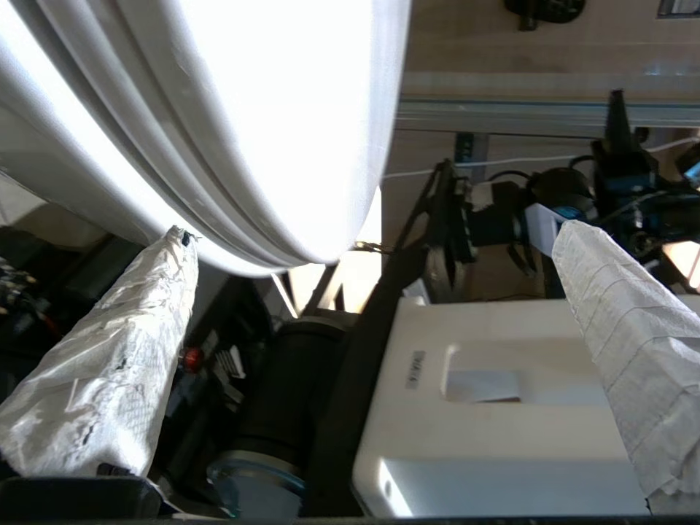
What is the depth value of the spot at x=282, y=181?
about 15.9 centimetres

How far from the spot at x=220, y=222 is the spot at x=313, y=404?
about 30.5 centimetres

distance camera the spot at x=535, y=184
about 60.2 centimetres

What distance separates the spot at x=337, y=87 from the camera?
about 20.1 centimetres

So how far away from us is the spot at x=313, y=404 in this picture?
about 42.7 centimetres

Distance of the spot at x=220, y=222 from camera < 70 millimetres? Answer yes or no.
no

